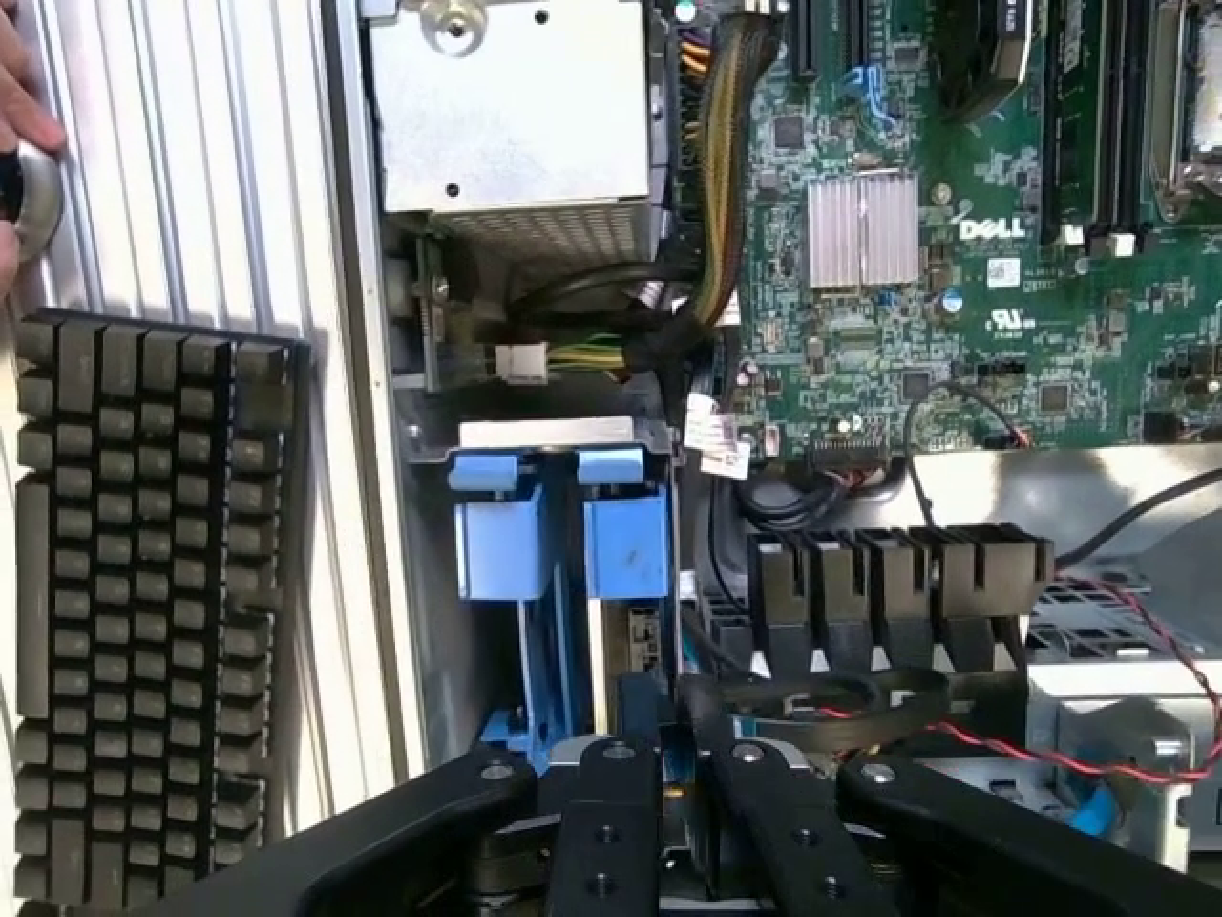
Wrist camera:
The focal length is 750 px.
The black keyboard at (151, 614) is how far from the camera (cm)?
34.1 centimetres
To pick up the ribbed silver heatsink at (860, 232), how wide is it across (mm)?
43 millimetres
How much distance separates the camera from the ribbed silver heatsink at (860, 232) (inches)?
12.0 inches
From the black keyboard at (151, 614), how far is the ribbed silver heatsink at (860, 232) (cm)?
35.4 centimetres
